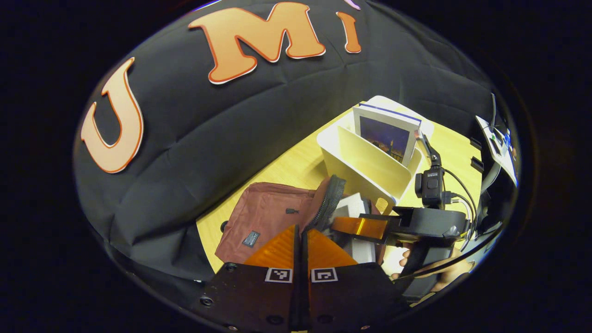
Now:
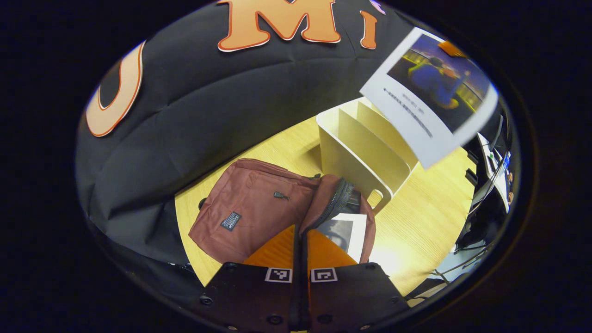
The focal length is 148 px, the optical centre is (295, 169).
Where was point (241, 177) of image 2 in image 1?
[255, 200]
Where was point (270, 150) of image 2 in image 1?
[279, 170]
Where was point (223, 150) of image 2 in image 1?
[235, 175]
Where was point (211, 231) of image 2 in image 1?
[235, 249]
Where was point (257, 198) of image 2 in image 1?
[274, 217]
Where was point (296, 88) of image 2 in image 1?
[293, 108]
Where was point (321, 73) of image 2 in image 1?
[314, 89]
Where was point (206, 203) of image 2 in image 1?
[228, 226]
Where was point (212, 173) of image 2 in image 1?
[228, 198]
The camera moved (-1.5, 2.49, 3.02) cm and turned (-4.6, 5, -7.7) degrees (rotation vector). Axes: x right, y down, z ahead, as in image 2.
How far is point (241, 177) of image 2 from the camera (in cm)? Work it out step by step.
Match in image 1: (255, 200)
Lens distortion: small
Without the rotation = (255, 200) rotated by (4.6, -5, 7.7) degrees = (238, 182)
Parallax in y = 182 − 177 = 5 px, too small to triangulate
Estimated depth ≈ 35.7 cm
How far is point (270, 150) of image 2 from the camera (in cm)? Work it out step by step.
Match in image 1: (279, 170)
Lens distortion: small
Without the rotation = (279, 170) rotated by (4.6, -5, 7.7) degrees = (267, 155)
Parallax in y = 155 − 150 = 5 px, too small to triangulate
Estimated depth ≈ 53.9 cm
